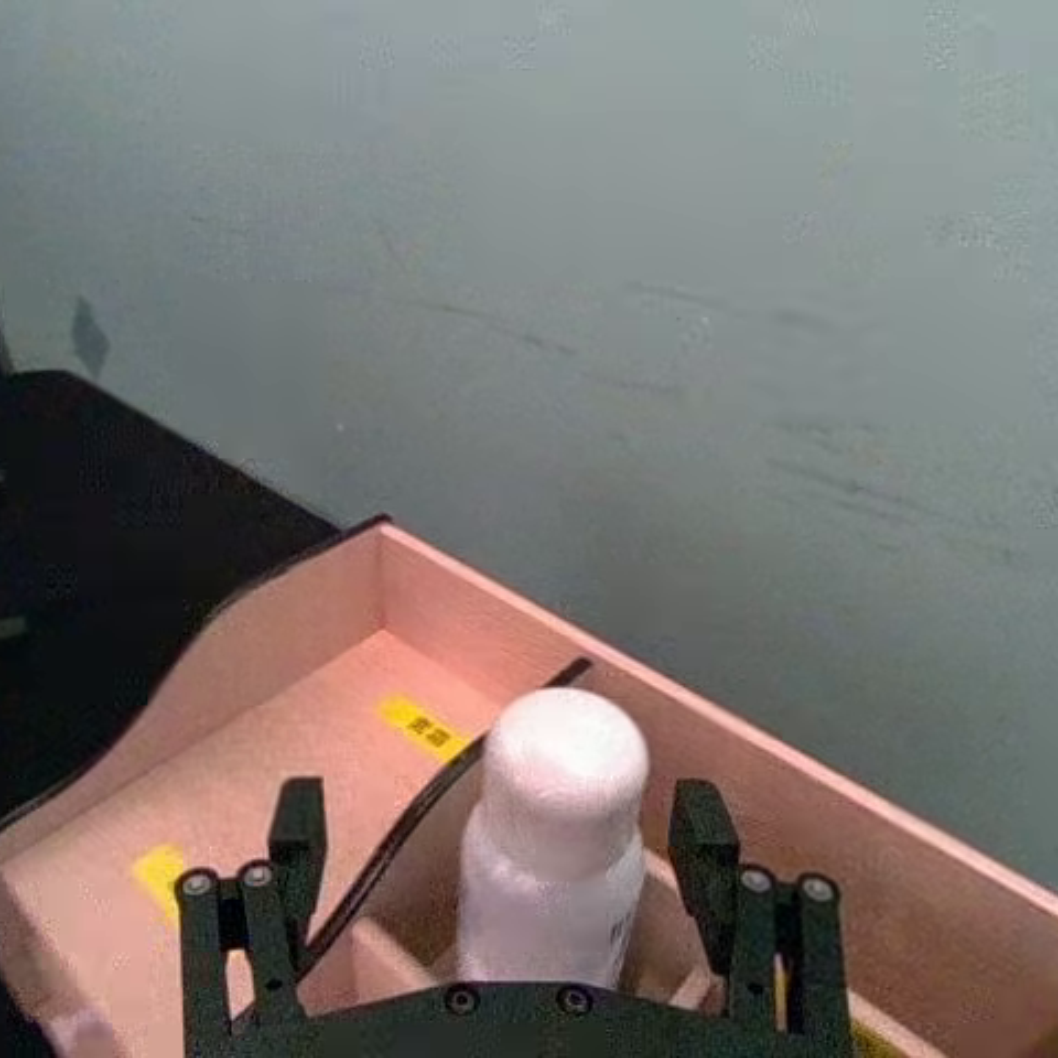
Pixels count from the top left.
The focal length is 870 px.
[request] Estimate the white cap at (565, 754)'s real width, not how big it looks in the image.
[reply] 3.4 centimeters
